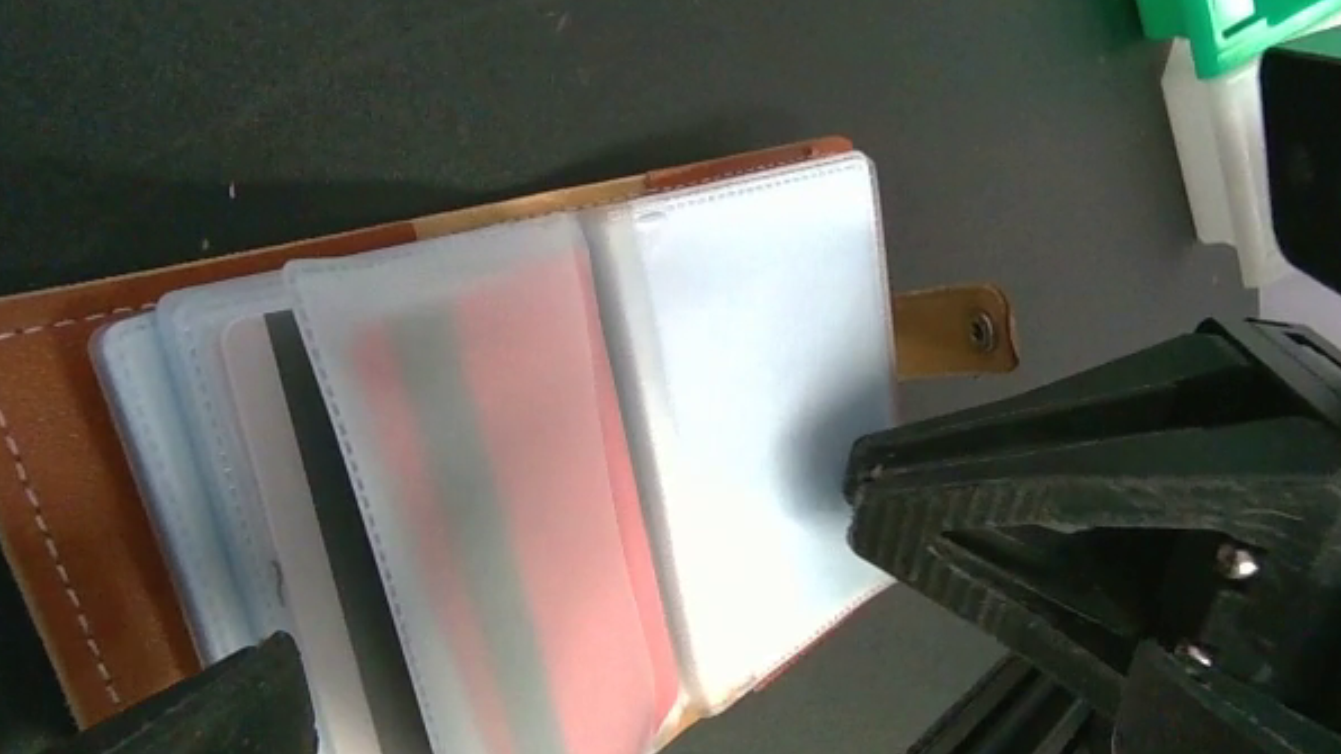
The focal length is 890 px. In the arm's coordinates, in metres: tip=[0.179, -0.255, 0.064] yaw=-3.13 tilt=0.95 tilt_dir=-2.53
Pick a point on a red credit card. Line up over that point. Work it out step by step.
Red credit card: at (529, 498)
Going straight down, the gripper lands at: (504, 637)
Offset right in the picture ≈ 0.005 m
Offset up in the picture ≈ 0.019 m
Picture right, in the arm's axes = (cos(yaw), sin(yaw)) = (cos(-3.13), sin(-3.13)) = (-1.000, -0.012)
Picture up, in the arm's axes = (-sin(yaw), cos(yaw)) = (0.012, -1.000)
Move = offset right · picture right + offset up · picture up = 0.005 · (-1.000, -0.012) + 0.019 · (0.012, -1.000) = (-0.005, -0.019) m
New position = tip + move = (0.179, -0.255) + (-0.005, -0.019) = (0.174, -0.274) m
Length of the move = √((-0.005)² + (-0.019)²) = 0.01965 m
Lined up to begin with (within 0.02 m)? 0.01965 < 0.02, so yes
